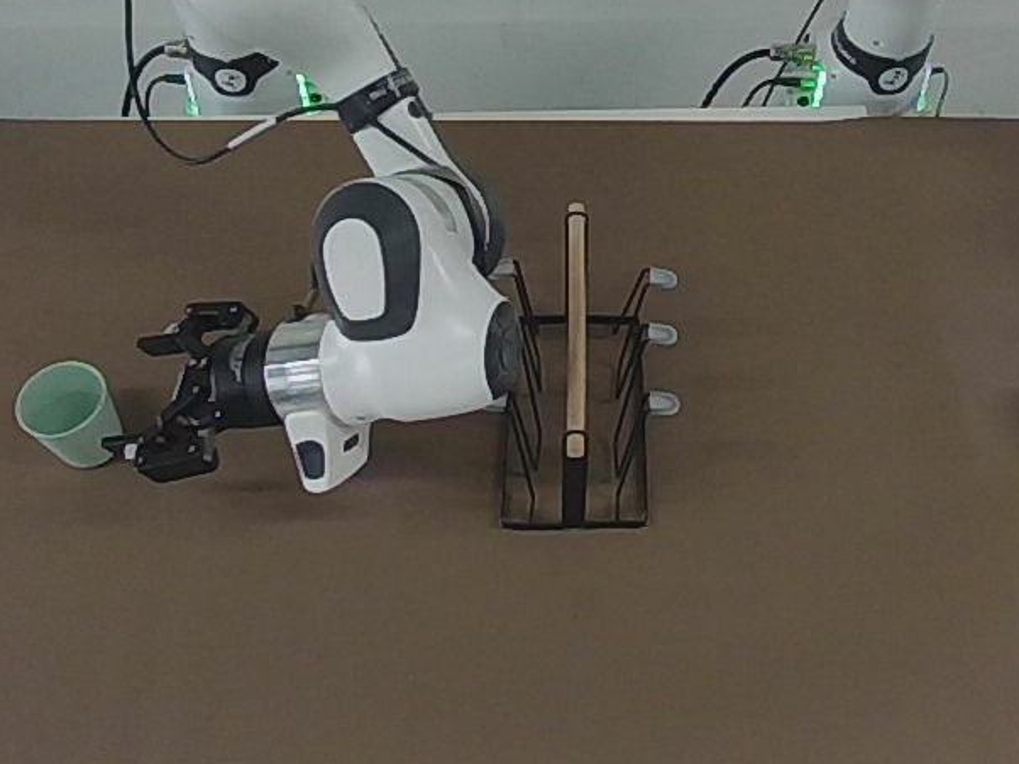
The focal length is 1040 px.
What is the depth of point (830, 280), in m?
1.112
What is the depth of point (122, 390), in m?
1.016
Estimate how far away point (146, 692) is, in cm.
85.2
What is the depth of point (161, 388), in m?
1.018
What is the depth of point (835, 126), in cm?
124.9
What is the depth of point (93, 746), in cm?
82.7
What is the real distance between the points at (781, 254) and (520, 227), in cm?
28.7
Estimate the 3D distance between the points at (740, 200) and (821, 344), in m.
0.205
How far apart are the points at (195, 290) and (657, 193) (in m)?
0.513
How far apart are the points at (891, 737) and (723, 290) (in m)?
0.463
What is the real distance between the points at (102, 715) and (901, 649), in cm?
66.2
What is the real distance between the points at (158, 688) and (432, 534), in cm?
25.5
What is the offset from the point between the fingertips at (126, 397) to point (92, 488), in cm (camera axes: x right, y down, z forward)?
-7.6, 9.2, 10.6
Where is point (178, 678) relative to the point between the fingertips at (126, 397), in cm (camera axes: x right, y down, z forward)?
4.1, 23.3, 0.6
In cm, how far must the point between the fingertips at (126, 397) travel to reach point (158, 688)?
24.1
